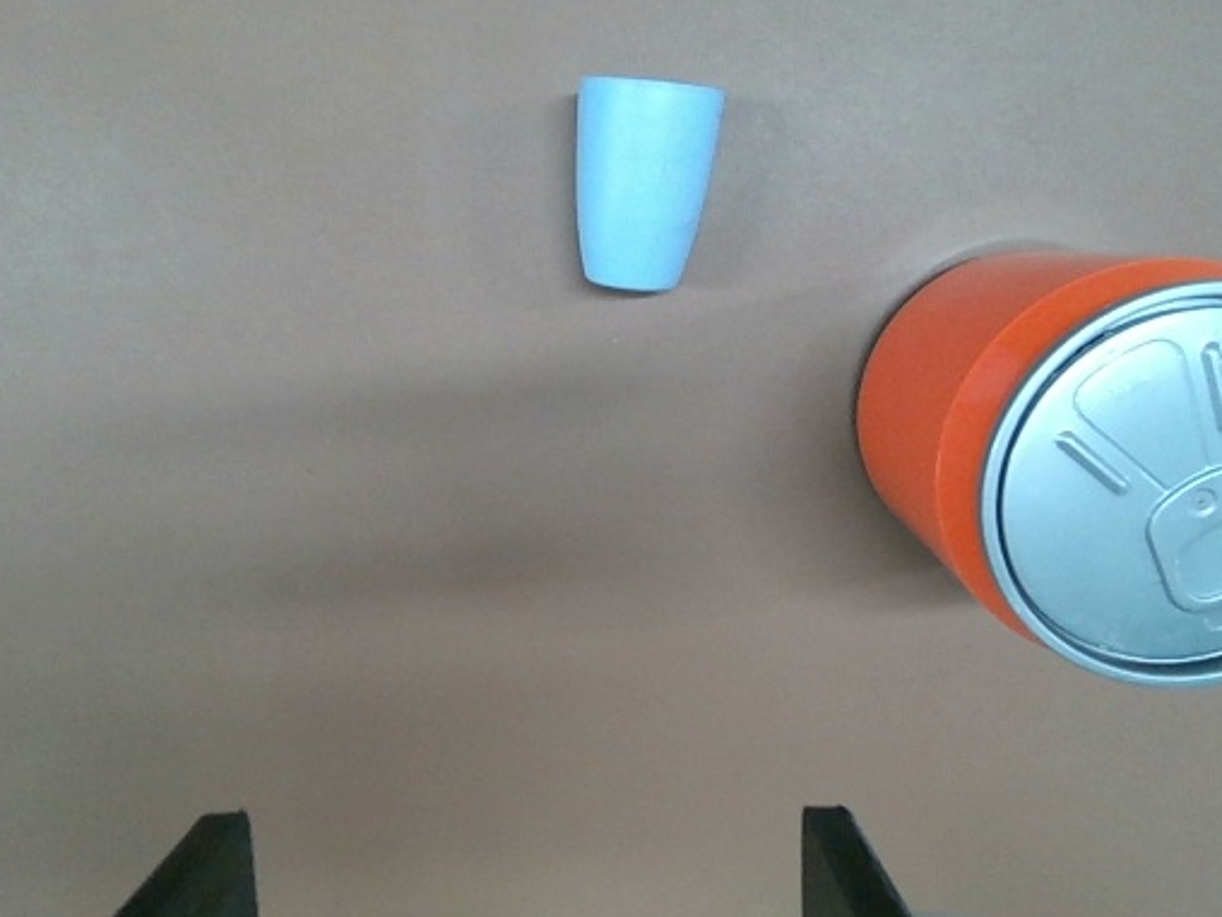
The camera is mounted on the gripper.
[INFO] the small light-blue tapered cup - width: 7.1 cm
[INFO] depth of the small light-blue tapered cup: 47.9 cm
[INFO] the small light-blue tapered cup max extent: 10.9 cm
